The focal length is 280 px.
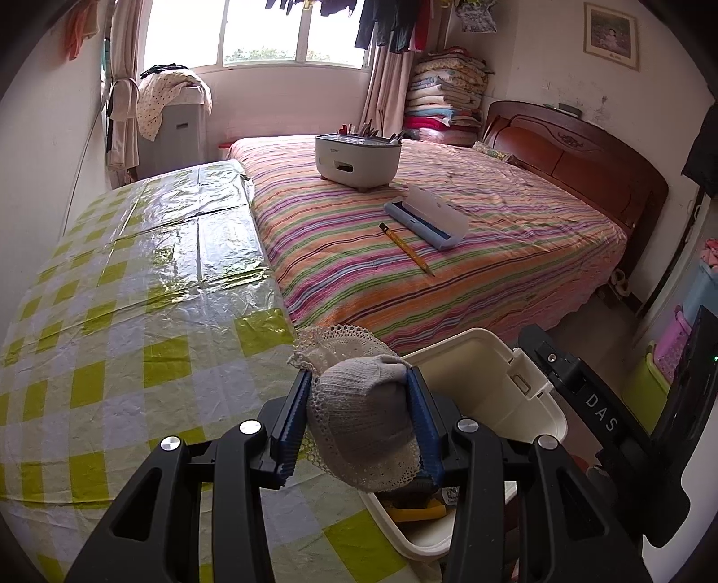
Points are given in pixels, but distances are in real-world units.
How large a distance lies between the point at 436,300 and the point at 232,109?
2.580 metres

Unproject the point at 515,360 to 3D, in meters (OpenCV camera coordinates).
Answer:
(0.178, 0.063, 0.272)

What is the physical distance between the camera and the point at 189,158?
1.494 meters

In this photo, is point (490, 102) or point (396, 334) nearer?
point (396, 334)

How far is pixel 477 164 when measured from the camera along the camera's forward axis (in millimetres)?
1228

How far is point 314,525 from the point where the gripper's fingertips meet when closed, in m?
0.122

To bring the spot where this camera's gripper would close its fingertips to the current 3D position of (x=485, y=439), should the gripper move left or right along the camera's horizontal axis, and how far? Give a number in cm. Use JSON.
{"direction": "right", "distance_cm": 3.6}

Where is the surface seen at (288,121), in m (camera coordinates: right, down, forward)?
(-0.668, -1.742, 2.142)

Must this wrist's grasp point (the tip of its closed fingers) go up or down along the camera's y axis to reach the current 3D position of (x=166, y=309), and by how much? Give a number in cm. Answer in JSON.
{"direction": "up", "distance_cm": 2.9}

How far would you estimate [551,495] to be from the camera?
0.139ft

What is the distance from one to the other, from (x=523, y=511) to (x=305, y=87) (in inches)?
114.24

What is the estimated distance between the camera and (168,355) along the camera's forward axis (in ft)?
0.751

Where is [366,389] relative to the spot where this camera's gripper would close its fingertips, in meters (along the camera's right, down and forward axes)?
(0.003, -0.002, -0.027)

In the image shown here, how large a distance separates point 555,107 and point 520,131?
1.338ft

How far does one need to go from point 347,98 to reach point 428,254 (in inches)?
105.39

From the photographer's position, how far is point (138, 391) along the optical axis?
0.191 metres

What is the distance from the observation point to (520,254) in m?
0.485

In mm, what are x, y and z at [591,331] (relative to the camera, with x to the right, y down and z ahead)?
(1208, 137, 1052)

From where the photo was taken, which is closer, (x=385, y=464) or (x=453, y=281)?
(x=385, y=464)

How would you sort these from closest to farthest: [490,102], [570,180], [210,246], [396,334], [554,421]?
[554,421]
[396,334]
[210,246]
[570,180]
[490,102]

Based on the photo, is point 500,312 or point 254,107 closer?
point 500,312

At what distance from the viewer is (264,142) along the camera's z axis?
103.6 centimetres

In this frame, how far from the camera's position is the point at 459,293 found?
391 mm

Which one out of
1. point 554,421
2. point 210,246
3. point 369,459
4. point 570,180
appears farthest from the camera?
point 570,180

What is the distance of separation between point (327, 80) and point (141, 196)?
2369 millimetres

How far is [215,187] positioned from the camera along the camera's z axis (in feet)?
1.913

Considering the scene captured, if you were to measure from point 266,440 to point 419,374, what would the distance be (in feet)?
0.220
